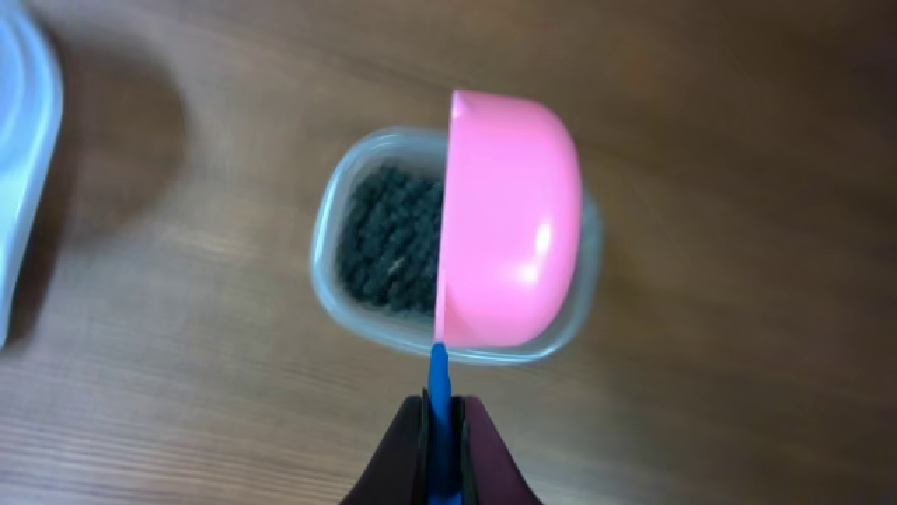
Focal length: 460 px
### What up/down adjustment of the end effector, in its own frame, centers it on the pink scoop? Give it in mm.
up: 39

### side-to-side offset of the pink scoop from fingertips
Give it in mm.
right: 15

### Measured only along the gripper's pointing direction, how far away from the fingertips is the pink scoop? Give it in mm.
21

